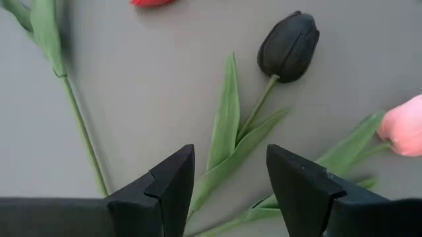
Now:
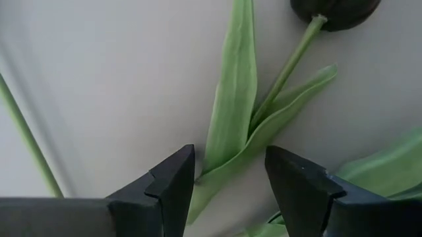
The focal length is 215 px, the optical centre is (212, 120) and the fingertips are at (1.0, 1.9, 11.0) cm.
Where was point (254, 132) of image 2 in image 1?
[239, 143]
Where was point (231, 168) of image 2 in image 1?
[225, 168]
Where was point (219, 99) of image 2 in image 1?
[217, 121]
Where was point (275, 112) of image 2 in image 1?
[252, 130]
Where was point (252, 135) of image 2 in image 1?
[238, 145]
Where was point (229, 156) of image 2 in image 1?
[223, 158]
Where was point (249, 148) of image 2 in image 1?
[236, 154]
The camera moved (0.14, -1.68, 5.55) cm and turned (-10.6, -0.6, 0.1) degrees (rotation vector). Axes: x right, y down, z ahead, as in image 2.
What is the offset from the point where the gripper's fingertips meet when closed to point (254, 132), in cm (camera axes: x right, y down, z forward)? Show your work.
Same point in image 1: (239, 143)
Lens distortion: small
Without the rotation = (239, 143) rotated by (10.6, 0.6, -0.1) degrees = (241, 103)
Disparity in y = 103 - 132 = -29 px
Pixels from centre = 103 - 120 = -17 px
Depth = (focal length · move down - pixels from centre · move ahead) / disparity = (215 · (-1.68) - (-17) · 5.55) / (-29) = (-361.2 - (-94.35)) / (-29) = -266.85 / (-29) = 9.2 cm
Right of the camera = (x - centre x) · depth / focal length = (254 - 212) · 9.2 / 215 = 1.8 cm
Down from the camera = (y - centre y) · depth / focal length = (132 - 120) · 9.2 / 215 = 0.5 cm
Offset = (right, down, depth) - fingertips = (1.8, 0.5, 9.2) - (1.0, 1.9, 11.0) = (0.8, -1.4, -1.8) cm
Is that point where the fingertips would close? no
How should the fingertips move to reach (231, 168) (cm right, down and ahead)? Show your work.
Same point in image 1: (225, 168)
Lens distortion: small
Without the rotation = (225, 168) rotated by (10.6, 0.6, -0.1) degrees = (227, 127)
Disparity in y = 127 - 168 = -41 px
Pixels from centre = 127 - 120 = 7 px
Depth = (focal length · move down - pixels from centre · move ahead) / disparity = (215 · (-1.68) - 7 · 5.55) / (-41) = (-361.2 - 38.85) / (-41) = -400.05 / (-41) = 9.8 cm
Right of the camera = (x - centre x) · depth / focal length = (231 - 212) · 9.8 / 215 = 0.9 cm
Down from the camera = (y - centre y) · depth / focal length = (168 - 120) · 9.8 / 215 = 2.2 cm
Offset = (right, down, depth) - fingertips = (0.9, 2.2, 9.8) - (1.0, 1.9, 11.0) = (-0.1, 0.3, -1.2) cm
Is that point where the fingertips would close? yes
